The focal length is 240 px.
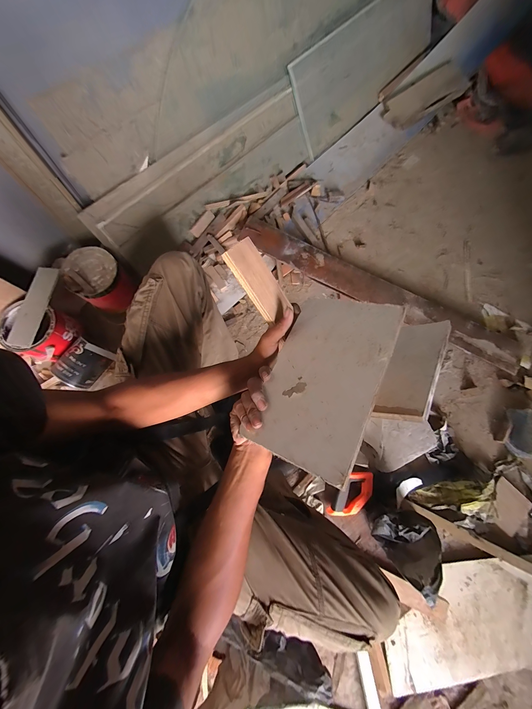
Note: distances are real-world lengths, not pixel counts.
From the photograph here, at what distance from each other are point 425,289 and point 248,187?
79.0 centimetres

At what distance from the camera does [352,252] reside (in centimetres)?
94.2

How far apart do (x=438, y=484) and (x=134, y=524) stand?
2.784ft

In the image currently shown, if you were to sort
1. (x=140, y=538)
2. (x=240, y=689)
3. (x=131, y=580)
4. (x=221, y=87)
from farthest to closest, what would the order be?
(x=221, y=87)
(x=240, y=689)
(x=140, y=538)
(x=131, y=580)

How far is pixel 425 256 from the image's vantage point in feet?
3.197

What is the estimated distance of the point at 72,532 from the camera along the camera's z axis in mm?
221

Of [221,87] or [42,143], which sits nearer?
[42,143]

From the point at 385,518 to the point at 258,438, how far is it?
0.532m

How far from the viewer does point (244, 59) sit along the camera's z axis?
2.416 ft

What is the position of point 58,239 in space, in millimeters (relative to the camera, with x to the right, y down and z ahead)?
(-619, -345, 728)

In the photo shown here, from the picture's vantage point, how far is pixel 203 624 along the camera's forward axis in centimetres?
29.5

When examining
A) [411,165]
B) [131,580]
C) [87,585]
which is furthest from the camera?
[411,165]

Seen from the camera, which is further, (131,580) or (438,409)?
(438,409)

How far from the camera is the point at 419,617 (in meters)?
0.668

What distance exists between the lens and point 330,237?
3.151 ft

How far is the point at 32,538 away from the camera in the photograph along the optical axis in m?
0.187

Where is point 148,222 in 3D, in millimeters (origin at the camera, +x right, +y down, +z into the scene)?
(-375, -420, 775)

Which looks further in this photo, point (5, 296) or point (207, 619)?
point (5, 296)

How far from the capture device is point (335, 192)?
0.992 meters

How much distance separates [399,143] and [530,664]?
1846mm

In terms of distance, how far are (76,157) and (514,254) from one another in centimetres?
152.1

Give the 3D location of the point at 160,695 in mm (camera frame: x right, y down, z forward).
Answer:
(-97, 313, 224)

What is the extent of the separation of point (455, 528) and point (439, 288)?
81.6cm
